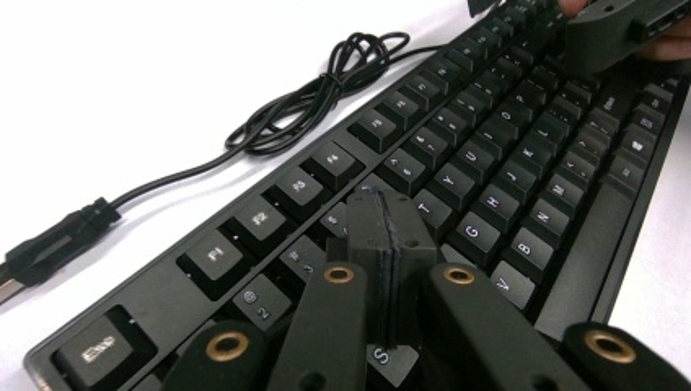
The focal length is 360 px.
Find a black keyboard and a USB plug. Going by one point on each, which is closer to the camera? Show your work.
Black keyboard: pixel (519, 149), depth ≈ 16.2 cm
USB plug: pixel (36, 258), depth ≈ 11.6 cm
Comparison: 11.6 < 16.2
Closer: USB plug
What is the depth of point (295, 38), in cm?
22.4
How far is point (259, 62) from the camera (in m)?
0.205
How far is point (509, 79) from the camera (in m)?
0.191
